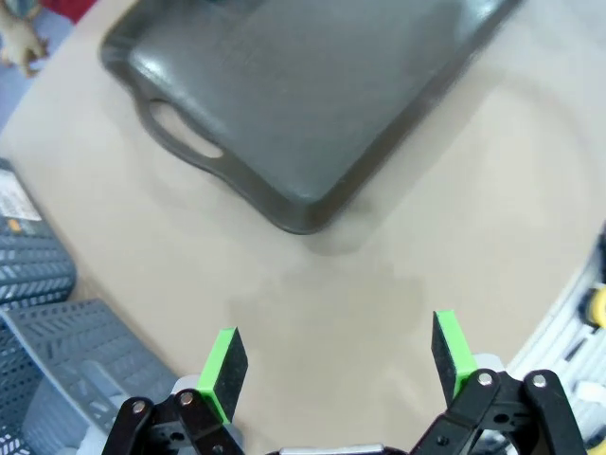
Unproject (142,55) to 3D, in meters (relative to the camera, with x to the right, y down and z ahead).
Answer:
(-0.160, -0.174, 0.280)

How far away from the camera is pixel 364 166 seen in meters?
0.255

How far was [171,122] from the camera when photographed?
0.911 ft

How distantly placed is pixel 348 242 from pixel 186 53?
22.7 centimetres

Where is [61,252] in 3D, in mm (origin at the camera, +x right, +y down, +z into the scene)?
(-237, 19, 275)

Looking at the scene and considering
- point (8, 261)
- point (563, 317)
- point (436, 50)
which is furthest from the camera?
point (563, 317)

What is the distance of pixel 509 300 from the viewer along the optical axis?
0.874 ft

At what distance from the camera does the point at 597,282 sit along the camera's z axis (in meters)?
0.389

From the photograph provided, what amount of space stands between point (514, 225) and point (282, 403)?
0.845 ft

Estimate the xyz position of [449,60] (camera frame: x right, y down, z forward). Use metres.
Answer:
(0.128, -0.154, 0.262)

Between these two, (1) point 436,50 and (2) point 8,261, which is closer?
(2) point 8,261

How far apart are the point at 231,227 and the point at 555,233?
0.296 meters

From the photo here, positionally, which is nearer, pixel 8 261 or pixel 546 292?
pixel 8 261

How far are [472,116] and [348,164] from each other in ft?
0.405

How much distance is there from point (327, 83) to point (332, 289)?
170 mm

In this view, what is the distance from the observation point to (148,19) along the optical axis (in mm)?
272

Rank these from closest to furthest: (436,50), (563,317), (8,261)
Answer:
(8,261), (436,50), (563,317)

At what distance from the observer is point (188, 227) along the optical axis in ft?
0.919

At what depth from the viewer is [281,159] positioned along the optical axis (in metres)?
0.272

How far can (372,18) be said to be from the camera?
0.876 feet

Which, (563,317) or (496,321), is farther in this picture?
(563,317)

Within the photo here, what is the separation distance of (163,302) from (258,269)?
9.3cm

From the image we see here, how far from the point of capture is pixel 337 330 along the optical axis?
273 mm
